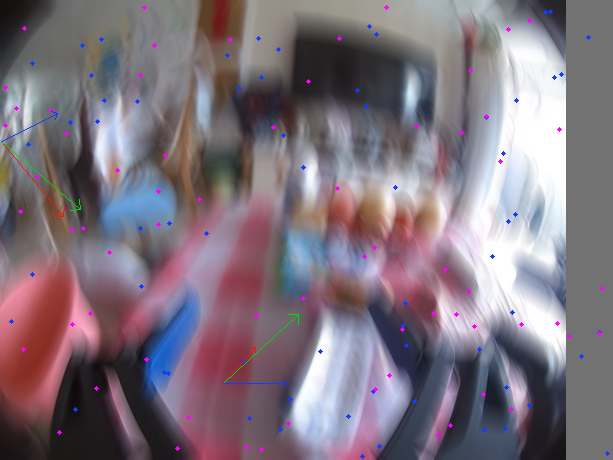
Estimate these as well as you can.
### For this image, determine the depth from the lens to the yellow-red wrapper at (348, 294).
approximately 0.195 metres

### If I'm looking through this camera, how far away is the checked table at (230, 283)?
approximately 0.266 metres

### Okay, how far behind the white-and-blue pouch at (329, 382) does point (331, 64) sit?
approximately 1.074 metres

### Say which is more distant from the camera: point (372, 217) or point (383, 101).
point (383, 101)

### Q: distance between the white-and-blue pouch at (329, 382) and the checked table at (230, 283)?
approximately 0.172 metres

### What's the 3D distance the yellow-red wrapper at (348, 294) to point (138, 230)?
approximately 0.656 metres

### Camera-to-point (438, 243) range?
approximately 0.393 metres

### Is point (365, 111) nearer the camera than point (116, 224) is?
no

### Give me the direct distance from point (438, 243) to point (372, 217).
approximately 0.182 metres

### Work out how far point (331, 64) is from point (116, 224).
approximately 1.642 metres

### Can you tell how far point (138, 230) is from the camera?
approximately 0.582 metres

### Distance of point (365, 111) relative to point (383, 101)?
approximately 0.186 metres

